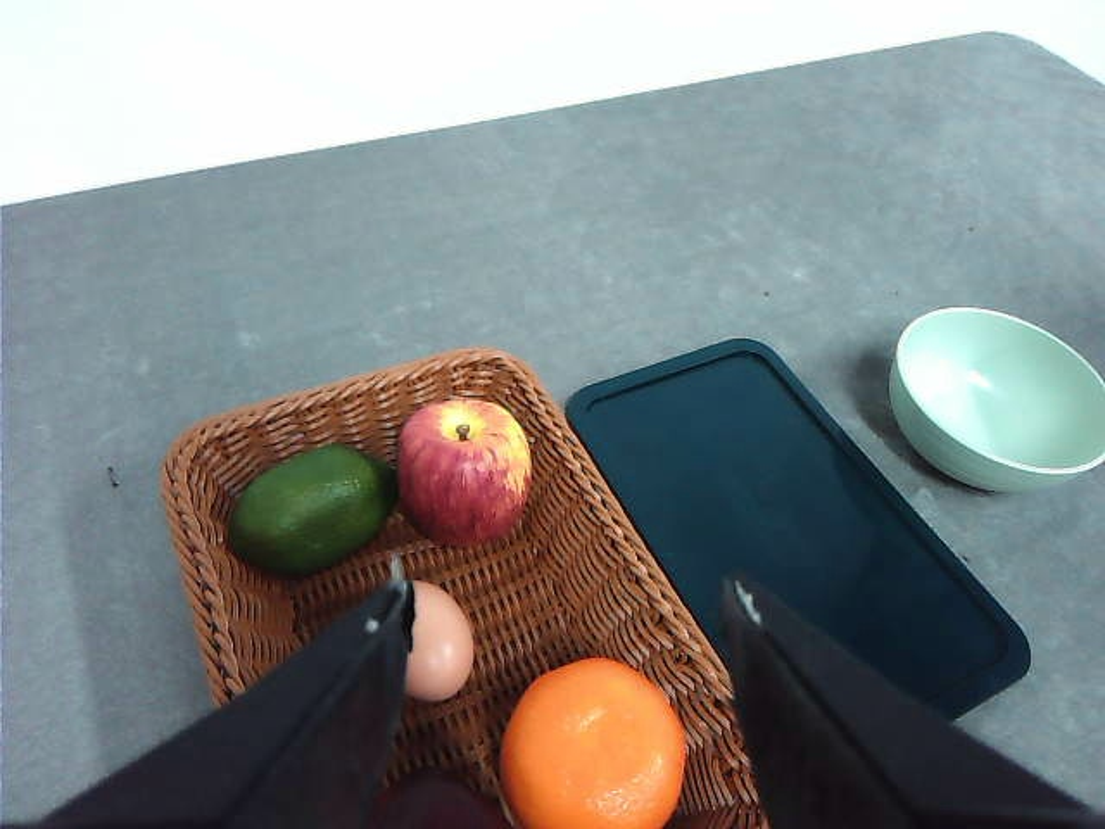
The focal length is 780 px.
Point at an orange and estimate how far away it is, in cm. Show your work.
Pixel: (591, 748)
Edges: (501, 743), (686, 743)
Size in pixels = 686 - 501 = 185 px
Physical size ≈ 7.7 cm
Distance = focal length · physical size / size in pixels = 780 · 7.7 / 185 = 32.5 cm
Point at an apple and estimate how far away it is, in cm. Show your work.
Pixel: (463, 472)
Edges: (464, 398), (464, 544)
Size in pixels = 544 - 398 = 146 px
Physical size ≈ 7.8 cm
Distance = focal length · physical size / size in pixels = 780 · 7.8 / 146 = 41.7 cm
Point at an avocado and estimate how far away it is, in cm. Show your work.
Pixel: (313, 508)
Edges: (285, 461), (343, 559)
Size in pixels = √((343 - 285)² + (559 - 461)²) = 114 px
Physical size ≈ 5.7 cm
Distance = focal length · physical size / size in pixels = 780 · 5.7 / 114 = 39.0 cm
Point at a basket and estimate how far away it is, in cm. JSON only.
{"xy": [520, 389], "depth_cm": 45.0}
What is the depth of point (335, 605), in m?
0.406
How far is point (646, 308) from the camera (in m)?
0.597
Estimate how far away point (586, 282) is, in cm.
61.0
